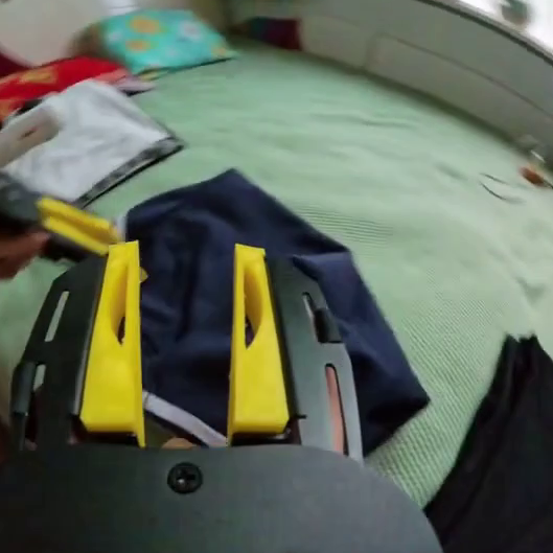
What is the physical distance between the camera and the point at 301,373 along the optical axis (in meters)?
0.075

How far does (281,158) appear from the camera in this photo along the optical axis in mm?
500

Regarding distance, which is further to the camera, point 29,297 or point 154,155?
point 154,155

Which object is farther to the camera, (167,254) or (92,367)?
(167,254)

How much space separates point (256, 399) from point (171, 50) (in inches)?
42.79

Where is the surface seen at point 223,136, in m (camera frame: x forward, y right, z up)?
(0.528, -0.095, 0.276)

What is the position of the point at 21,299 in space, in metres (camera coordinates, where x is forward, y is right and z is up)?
(0.273, -0.318, -0.036)

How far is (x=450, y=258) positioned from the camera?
0.409 meters

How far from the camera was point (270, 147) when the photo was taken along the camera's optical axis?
0.519 meters

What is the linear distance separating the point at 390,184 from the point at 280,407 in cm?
52.4

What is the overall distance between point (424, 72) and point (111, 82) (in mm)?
1194

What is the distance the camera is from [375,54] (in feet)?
3.366

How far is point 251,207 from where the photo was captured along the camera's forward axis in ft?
1.234

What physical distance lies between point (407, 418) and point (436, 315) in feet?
0.486

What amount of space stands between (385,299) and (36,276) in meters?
0.444

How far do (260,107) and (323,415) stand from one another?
0.734 m

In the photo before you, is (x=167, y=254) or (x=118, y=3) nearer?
(x=167, y=254)

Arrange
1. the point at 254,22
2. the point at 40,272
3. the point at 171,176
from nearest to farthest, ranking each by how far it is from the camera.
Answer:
the point at 40,272 → the point at 171,176 → the point at 254,22

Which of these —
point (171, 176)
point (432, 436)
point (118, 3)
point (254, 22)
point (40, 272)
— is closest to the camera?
point (432, 436)

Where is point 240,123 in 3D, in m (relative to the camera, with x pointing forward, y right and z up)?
(0.572, -0.063, 0.326)

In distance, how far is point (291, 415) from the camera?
0.067 meters

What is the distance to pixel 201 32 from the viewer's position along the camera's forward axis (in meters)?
0.837

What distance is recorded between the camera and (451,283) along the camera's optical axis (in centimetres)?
37.7
